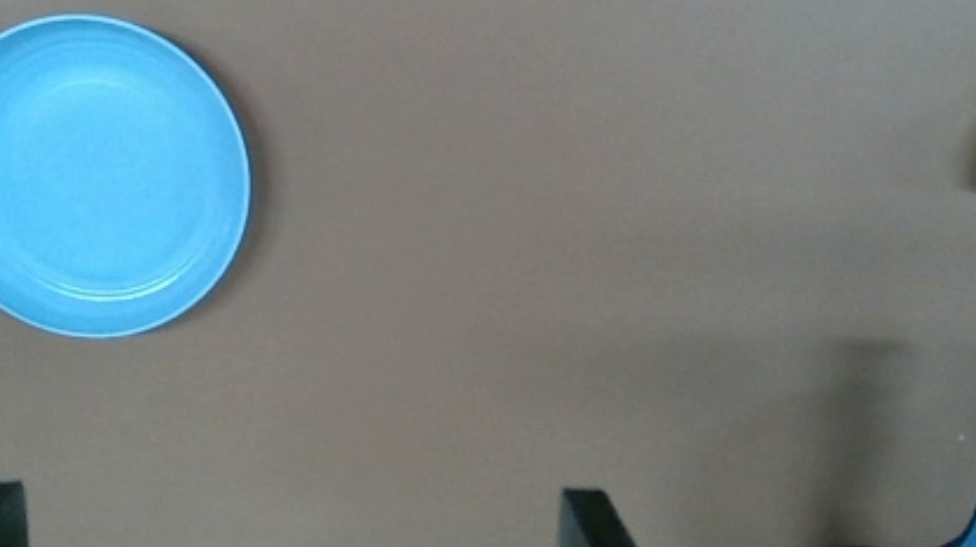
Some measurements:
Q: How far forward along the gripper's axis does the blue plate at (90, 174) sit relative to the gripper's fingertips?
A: 0.403 meters.
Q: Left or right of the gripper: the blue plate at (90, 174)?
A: Left, judging by the image.
